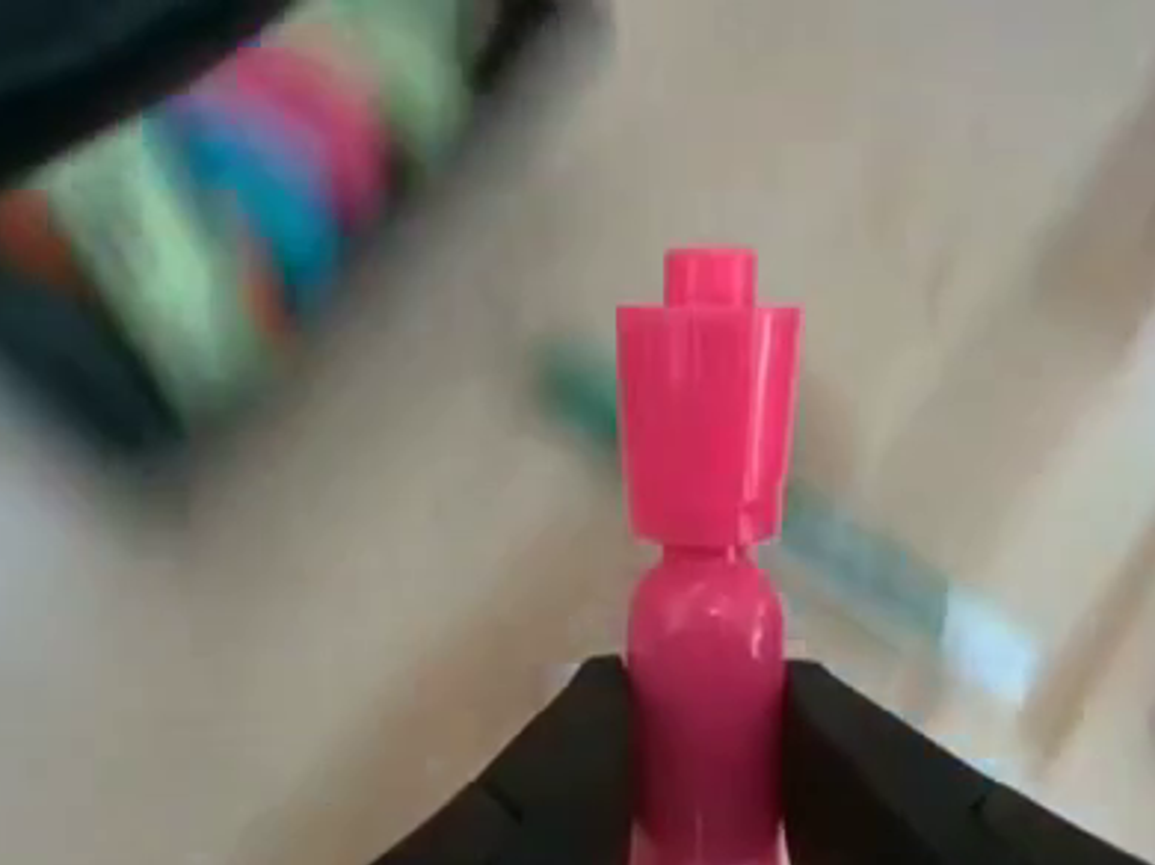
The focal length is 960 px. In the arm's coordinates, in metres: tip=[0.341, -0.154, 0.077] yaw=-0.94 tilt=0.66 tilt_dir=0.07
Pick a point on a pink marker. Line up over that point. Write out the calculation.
Pink marker: pixel (712, 342)
Spot straight below the gripper: (515, 721)
Gap right in the image ≈ -0.012 m (measured in the arm's xy plane; from this camera angle, the point appears right of the landing spot)
Gap up in the image ≈ 0.032 m
Image right, in the arm's axes = (cos(yaw), sin(yaw)) = (cos(-0.94), sin(-0.94)) = (0.590, -0.808)
Image up, in the arm's axes = (-sin(yaw), cos(yaw)) = (0.808, 0.590)
Move = gap right × image right + gap up × image up = -0.012 × (0.590, -0.808) + 0.032 × (0.808, 0.590) = (0.019, 0.029) m
New position = tip + move = (0.341, -0.154) + (0.019, 0.029) = (0.360, -0.125) m
Length of the move = √(0.019² + 0.029²) = 0.035 m
Lined up before moving (within 0.02 m)? 0.035 ≥ 0.02, so no
